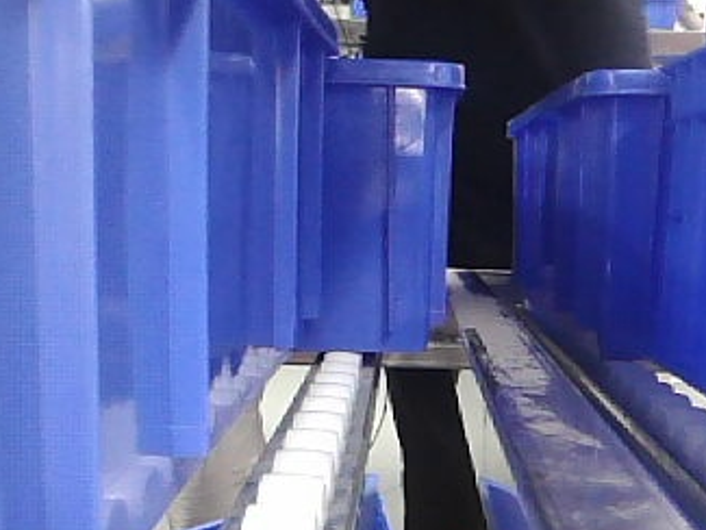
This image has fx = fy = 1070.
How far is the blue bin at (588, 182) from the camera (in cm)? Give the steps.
True size ≈ 15.0 cm
Endpoints: (586, 326), (591, 74)
Apparent size = √((591 - 586)² + (326 - 74)²) = 252 px
Distance from the camera = focal length · true size / apparent size = 1070 · 15.0 / 252 = 63.7 cm
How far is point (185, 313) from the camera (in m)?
0.317
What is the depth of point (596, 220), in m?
0.655
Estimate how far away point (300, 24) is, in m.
0.521
